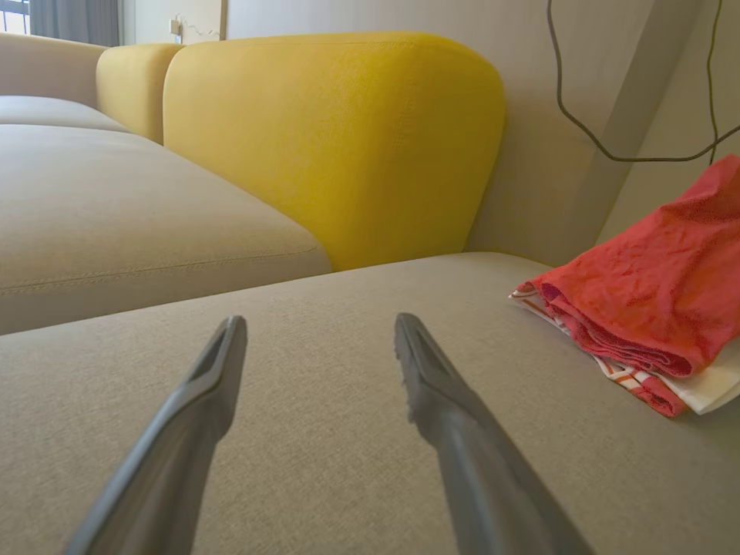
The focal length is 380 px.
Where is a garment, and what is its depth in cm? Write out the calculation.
Location: (672, 286)
Edges: (647, 215), (727, 343)
Size in the image = √((727 - 647)² + (343 - 215)²) = 151 px
Actual size ≈ 12.8 cm
Distance from the camera = focal length × actual size / size in the image = 380 × 12.8 / 151 = 32.2 cm
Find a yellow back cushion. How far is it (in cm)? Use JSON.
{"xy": [324, 139], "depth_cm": 67.0}
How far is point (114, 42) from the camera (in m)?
2.881
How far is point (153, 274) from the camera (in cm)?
45.5
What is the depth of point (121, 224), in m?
0.492
